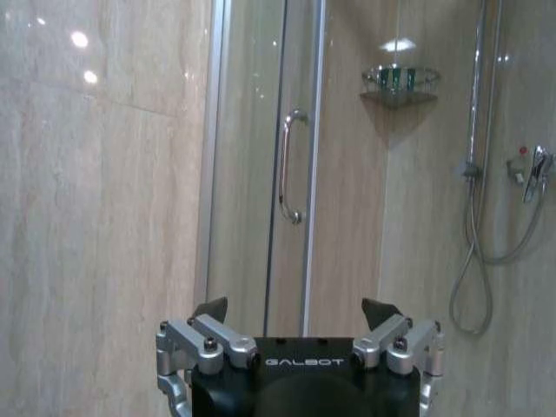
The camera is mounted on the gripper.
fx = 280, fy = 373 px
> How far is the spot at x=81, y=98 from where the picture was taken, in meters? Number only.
0.696
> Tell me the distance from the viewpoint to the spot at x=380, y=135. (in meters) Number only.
1.286
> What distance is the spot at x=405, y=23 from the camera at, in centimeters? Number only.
127.7
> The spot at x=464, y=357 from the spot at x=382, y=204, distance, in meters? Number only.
0.552
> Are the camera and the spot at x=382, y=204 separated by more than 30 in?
yes
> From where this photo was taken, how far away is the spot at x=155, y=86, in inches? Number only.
30.8
